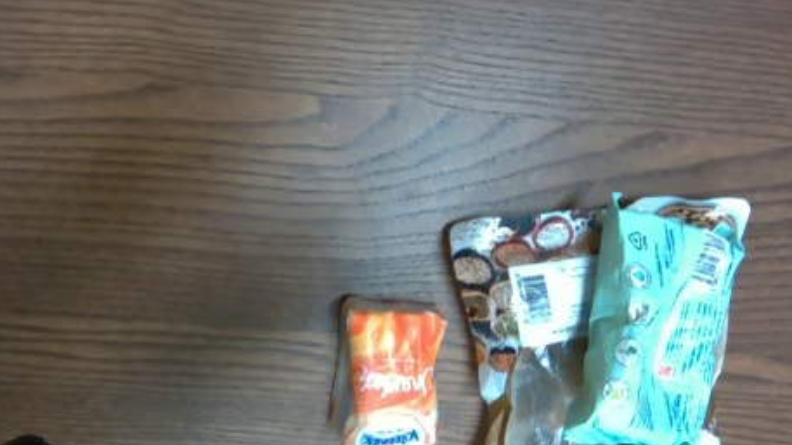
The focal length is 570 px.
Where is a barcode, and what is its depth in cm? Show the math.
Pixel: (713, 253)
Edges: (703, 281), (718, 237)
Size in pixels = sqrt((718 - 703)^2 + (281 - 237)^2) = 46 px
Real size ≈ 2.3 cm
Distance from the camera = focal length * real size / size in pixels = 570 * 2.3 / 46 = 28.5 cm
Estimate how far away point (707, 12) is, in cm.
29.2
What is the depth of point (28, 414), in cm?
29.8
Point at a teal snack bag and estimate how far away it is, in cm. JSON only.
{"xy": [669, 250], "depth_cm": 26.2}
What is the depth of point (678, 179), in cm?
30.3
